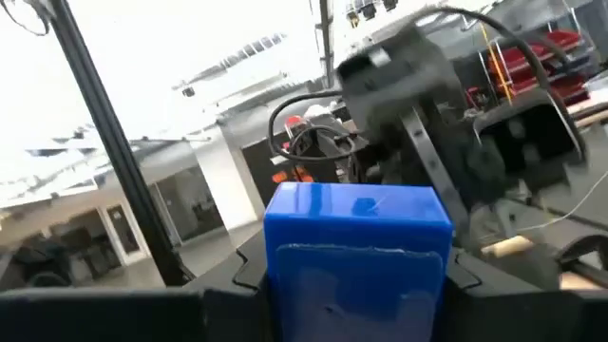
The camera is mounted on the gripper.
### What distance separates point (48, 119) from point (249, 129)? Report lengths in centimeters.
around 281 cm

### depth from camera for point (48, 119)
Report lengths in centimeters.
around 385 cm

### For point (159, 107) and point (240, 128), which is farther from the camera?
point (240, 128)

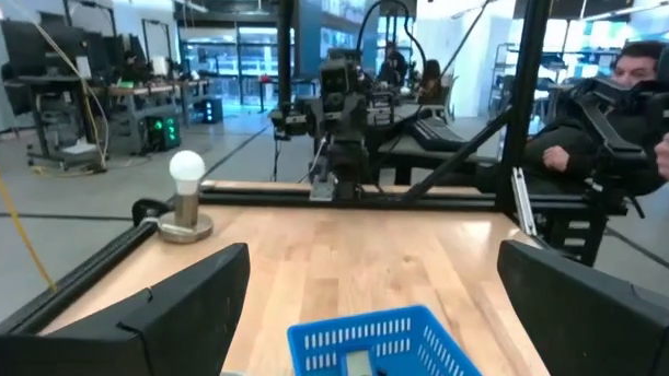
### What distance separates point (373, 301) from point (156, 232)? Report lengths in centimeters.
around 43 cm

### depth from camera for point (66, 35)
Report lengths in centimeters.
around 394 cm

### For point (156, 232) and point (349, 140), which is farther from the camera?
point (349, 140)

